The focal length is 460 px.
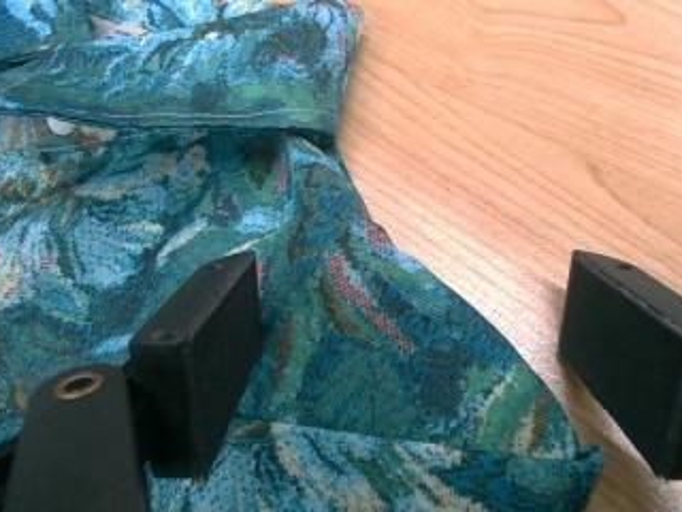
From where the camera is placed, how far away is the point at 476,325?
0.266 feet

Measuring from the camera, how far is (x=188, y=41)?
0.447 ft

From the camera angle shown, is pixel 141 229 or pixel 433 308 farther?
pixel 141 229

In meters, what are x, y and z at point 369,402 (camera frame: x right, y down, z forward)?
(0.005, 0.026, 0.082)

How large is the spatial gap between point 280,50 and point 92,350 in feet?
0.298

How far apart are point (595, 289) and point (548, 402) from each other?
21 millimetres

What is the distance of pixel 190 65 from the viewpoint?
0.132 m

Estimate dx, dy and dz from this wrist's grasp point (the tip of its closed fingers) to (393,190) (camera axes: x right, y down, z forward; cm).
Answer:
(-0.2, -2.6, 1.5)

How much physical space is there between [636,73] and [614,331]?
89 mm

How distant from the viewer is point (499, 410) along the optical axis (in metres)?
0.075

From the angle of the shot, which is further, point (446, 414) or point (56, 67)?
point (56, 67)

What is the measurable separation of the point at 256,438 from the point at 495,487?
43 millimetres

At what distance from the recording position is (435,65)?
140 mm

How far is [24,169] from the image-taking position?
150 millimetres

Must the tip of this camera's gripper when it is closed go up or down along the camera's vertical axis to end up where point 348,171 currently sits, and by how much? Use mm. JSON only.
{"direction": "up", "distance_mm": 32}

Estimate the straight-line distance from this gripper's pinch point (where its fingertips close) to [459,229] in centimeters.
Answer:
2.2

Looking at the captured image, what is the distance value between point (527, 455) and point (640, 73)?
111 mm

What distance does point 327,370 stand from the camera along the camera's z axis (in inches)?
3.39

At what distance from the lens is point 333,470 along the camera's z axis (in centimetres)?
8.1

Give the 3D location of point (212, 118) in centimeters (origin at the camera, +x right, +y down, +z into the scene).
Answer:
(-3.4, -3.6, 12.4)

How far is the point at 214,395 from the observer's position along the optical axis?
7.3 centimetres

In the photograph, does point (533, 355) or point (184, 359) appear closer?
point (184, 359)

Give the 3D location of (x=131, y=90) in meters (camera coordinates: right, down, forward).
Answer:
(-0.058, -0.046, 0.133)

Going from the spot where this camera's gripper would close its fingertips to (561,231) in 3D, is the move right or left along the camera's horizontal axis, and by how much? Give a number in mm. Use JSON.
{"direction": "right", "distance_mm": 38}

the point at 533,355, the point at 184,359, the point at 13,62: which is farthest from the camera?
the point at 13,62

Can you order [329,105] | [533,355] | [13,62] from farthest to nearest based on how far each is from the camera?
[13,62] > [329,105] > [533,355]

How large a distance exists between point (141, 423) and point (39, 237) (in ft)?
0.320
